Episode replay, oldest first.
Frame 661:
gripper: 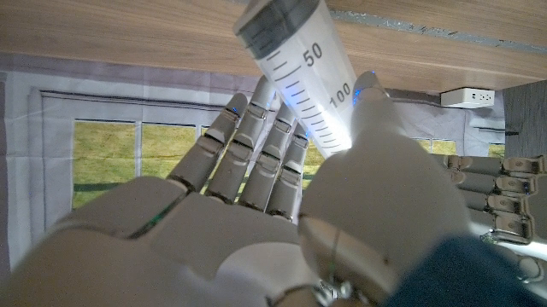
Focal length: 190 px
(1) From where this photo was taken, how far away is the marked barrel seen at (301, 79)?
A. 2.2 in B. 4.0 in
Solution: B.
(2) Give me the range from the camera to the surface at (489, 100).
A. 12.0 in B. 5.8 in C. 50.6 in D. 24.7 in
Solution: D.
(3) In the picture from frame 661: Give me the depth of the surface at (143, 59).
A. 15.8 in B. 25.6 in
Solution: A.
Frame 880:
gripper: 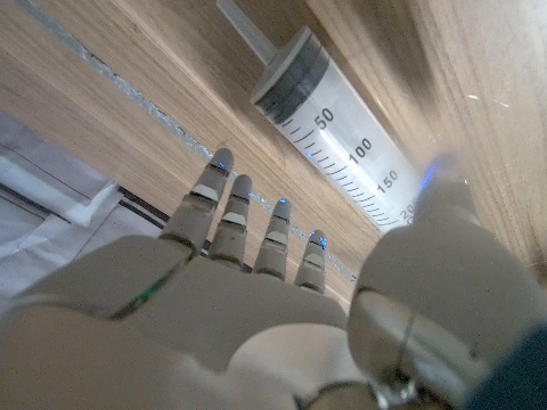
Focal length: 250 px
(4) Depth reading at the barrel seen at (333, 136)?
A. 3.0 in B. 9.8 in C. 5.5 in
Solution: C.
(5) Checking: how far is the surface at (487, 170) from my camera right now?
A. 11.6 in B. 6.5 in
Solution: B.
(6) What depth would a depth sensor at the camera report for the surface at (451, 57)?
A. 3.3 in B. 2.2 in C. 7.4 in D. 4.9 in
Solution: D.
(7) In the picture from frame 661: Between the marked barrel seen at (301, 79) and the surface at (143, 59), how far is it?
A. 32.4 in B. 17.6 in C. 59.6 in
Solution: B.
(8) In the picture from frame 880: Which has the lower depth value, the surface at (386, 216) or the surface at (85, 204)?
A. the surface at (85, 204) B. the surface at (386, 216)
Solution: B.
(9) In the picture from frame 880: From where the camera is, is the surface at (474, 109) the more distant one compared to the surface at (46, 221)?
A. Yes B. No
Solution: B.
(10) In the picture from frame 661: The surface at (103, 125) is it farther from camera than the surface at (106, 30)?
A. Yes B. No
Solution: A.
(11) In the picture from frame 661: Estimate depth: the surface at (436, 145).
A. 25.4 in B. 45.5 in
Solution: A.
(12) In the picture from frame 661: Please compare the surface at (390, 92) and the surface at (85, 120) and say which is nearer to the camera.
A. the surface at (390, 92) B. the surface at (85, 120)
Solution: B.
